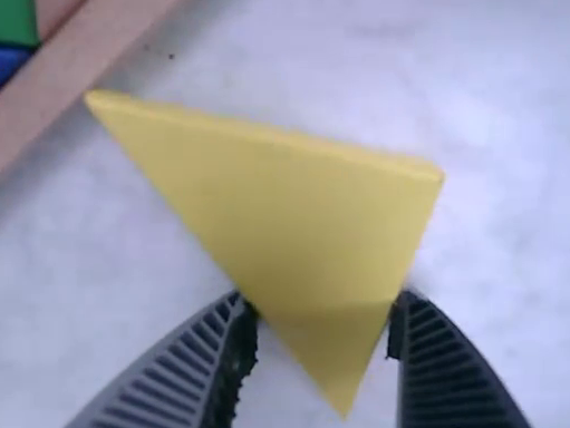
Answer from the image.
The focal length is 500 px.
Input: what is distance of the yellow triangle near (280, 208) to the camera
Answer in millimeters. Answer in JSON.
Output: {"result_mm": 111}
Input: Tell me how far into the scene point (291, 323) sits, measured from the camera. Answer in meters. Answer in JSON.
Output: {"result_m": 0.124}
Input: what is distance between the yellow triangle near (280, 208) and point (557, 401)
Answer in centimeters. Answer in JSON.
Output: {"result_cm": 9.3}
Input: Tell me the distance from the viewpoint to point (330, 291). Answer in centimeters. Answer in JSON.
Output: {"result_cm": 12.0}
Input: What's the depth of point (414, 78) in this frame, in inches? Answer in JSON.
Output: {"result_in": 3.9}
